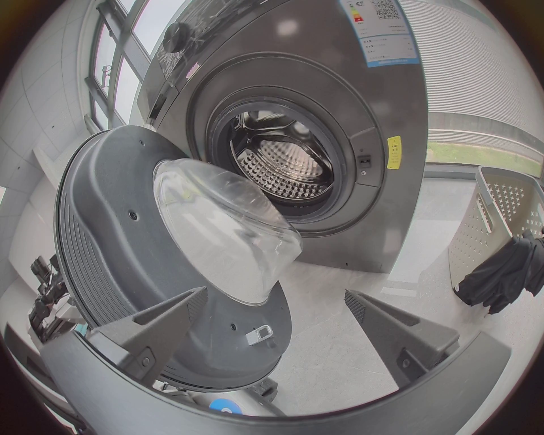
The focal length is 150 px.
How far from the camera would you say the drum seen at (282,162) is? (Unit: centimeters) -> 59.9 cm
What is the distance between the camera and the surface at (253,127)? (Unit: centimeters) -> 54.9 cm
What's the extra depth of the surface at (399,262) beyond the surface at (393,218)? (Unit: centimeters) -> 19.0 cm
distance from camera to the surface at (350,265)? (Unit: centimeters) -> 48.1 cm
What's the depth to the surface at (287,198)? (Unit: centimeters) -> 46.3 cm
